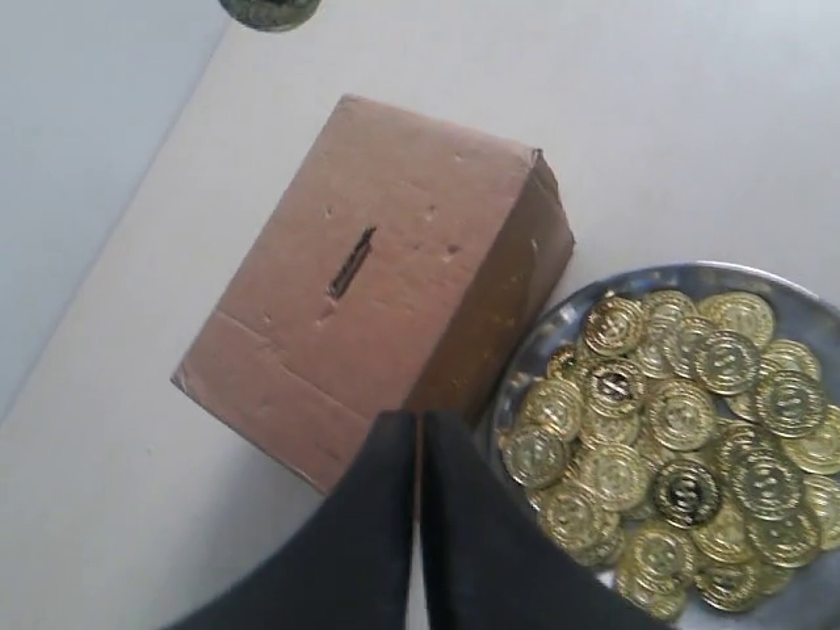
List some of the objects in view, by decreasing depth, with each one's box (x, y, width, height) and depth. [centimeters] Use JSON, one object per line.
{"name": "round metal tray", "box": [488, 262, 352, 368], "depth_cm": 37.6}
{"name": "gold coin", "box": [583, 297, 60, 60], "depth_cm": 36.9}
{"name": "gold coin", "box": [520, 381, 64, 61], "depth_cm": 36.5}
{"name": "gold coin", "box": [501, 425, 67, 63], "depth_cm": 35.8}
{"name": "gold coin", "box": [583, 358, 63, 59], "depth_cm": 35.7}
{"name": "gold coin", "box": [662, 316, 53, 62], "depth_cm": 35.1}
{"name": "gold coin", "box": [709, 291, 67, 57], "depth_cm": 34.6}
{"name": "gold coin", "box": [646, 381, 71, 71], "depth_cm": 34.1}
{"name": "gold coin", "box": [580, 445, 70, 67], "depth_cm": 34.0}
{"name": "gold coin", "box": [693, 331, 67, 65], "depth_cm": 34.0}
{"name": "gold coin", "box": [764, 339, 58, 42], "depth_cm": 33.4}
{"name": "gold coin", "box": [652, 459, 70, 70], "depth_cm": 32.7}
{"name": "gold coin", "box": [755, 370, 72, 68], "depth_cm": 32.5}
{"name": "brown cardboard box", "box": [173, 97, 401, 394], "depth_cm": 32.5}
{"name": "gold coin", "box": [690, 500, 65, 64], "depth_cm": 31.6}
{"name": "gold coin", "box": [728, 448, 75, 73], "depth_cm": 31.6}
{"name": "gold coin", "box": [782, 406, 58, 69], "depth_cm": 31.6}
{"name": "gold coin", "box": [694, 562, 67, 50], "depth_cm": 31.0}
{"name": "gold coin", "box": [805, 475, 35, 75], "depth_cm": 30.9}
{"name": "gold coin", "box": [747, 508, 73, 60], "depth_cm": 30.5}

